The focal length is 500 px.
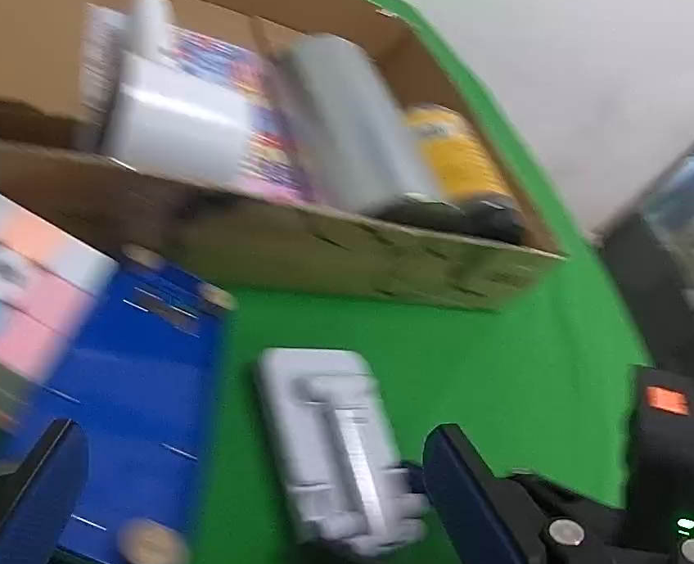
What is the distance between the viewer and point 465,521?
0.091 meters

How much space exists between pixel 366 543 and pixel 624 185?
2545mm

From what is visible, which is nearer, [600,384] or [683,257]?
[600,384]

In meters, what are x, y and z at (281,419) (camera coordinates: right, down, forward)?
(-0.029, 0.064, 0.228)

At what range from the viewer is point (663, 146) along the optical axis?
2044 millimetres

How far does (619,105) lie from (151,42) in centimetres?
199.8

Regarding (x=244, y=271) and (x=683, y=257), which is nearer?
(x=244, y=271)

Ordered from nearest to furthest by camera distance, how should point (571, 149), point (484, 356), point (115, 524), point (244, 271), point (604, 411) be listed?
1. point (115, 524)
2. point (244, 271)
3. point (484, 356)
4. point (604, 411)
5. point (571, 149)

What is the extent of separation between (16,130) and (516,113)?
1.723 m

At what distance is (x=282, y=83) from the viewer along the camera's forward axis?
1.056ft

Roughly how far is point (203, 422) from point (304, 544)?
0.079 metres

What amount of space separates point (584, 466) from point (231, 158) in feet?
1.353

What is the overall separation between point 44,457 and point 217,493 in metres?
0.141

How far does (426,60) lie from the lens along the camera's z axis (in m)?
0.543

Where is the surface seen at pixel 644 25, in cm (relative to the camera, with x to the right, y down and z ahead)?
(109.4, -87.2, 138.7)

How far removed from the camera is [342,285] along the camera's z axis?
1.030 ft

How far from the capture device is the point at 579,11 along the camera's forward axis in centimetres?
130.0

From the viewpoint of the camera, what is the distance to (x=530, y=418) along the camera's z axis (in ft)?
1.311

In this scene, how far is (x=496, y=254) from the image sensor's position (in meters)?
0.341

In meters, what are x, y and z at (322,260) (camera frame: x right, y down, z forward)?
(-0.013, -0.012, 0.279)

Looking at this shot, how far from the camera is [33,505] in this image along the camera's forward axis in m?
0.073

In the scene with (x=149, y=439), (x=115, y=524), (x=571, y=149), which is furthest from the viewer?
(x=571, y=149)

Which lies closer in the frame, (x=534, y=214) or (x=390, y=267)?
(x=390, y=267)
